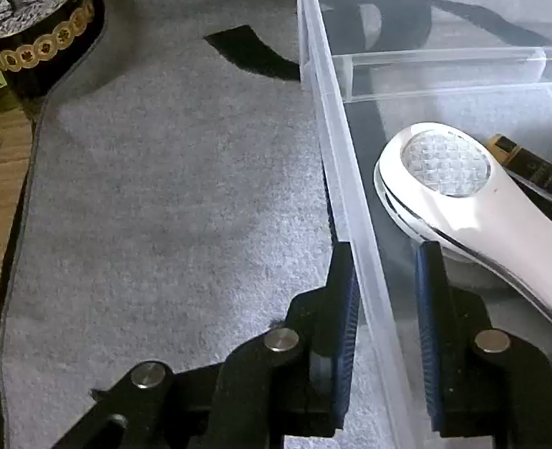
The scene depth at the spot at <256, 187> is 7.8 inches.
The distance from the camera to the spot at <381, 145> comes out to 8.0 inches.
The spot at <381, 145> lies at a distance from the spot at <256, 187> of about 2.5 inches.
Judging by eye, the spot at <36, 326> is 6.9 inches from the camera.
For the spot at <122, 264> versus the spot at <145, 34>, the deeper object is the spot at <145, 34>.
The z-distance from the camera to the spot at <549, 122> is 7.8 inches.
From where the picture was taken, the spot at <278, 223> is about 7.4 inches away.
